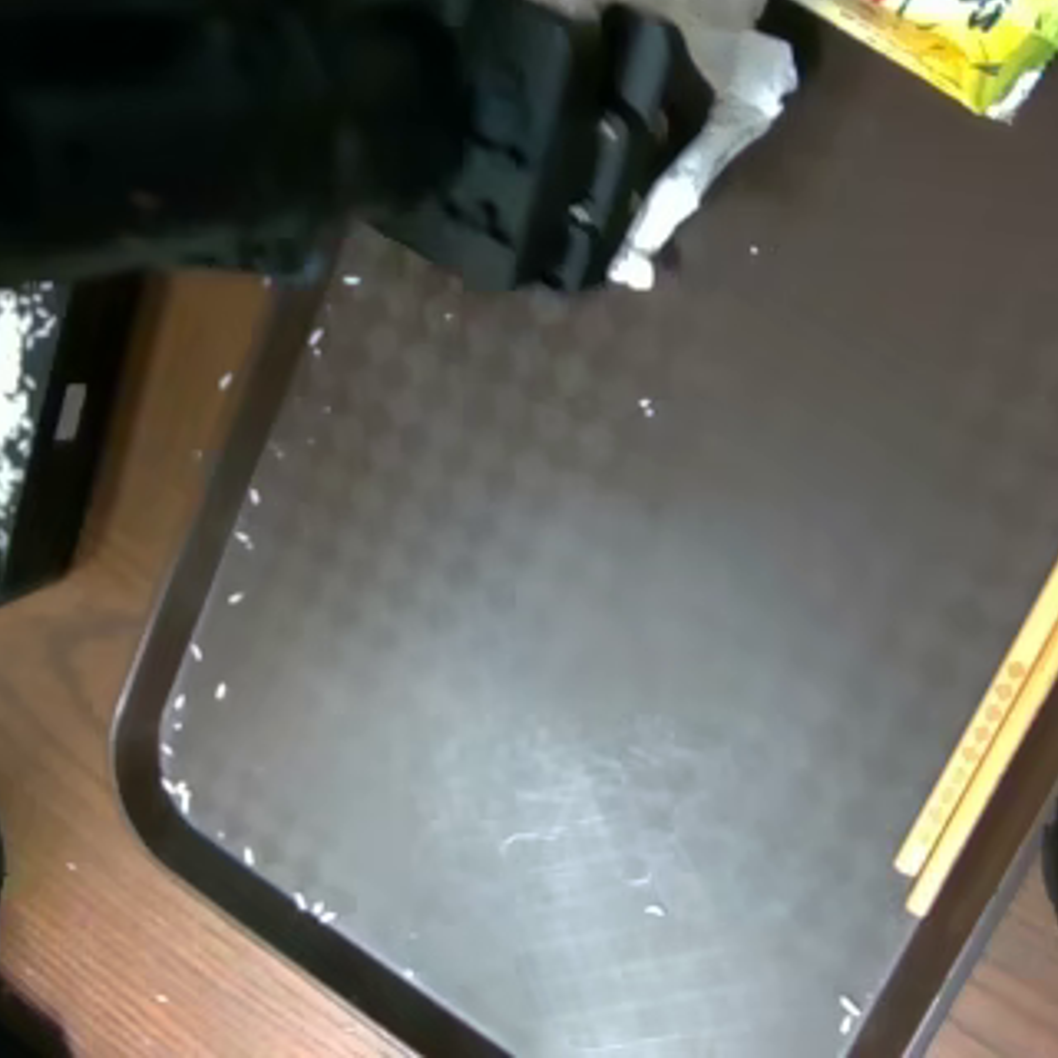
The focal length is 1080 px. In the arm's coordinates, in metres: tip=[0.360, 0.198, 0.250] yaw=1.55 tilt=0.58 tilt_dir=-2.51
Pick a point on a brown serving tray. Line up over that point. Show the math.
Brown serving tray: pixel (629, 540)
Going straight down, the gripper lands at: (814, 586)
Error right in the picture ≈ -0.059 m
Error up in the picture ≈ 0.013 m
Picture right, in the arm's axes = (cos(yaw), sin(yaw)) = (cos(1.55), sin(1.55)) = (0.021, 1.000)
Picture up, in the arm's axes = (-sin(yaw), cos(yaw)) = (-1.000, 0.021)
Move = error right × picture right + error up × picture up = -0.059 × (0.021, 1.000) + 0.013 × (-1.000, 0.021) = (-0.014, -0.059) m
New position = tip + move = (0.360, 0.198) + (-0.014, -0.059) = (0.346, 0.139) m
Distance to move = √((-0.014)² + (-0.059)²) = 0.061 m
Lined up before moving (within 0.02 m)? 0.061 ≥ 0.02, so no
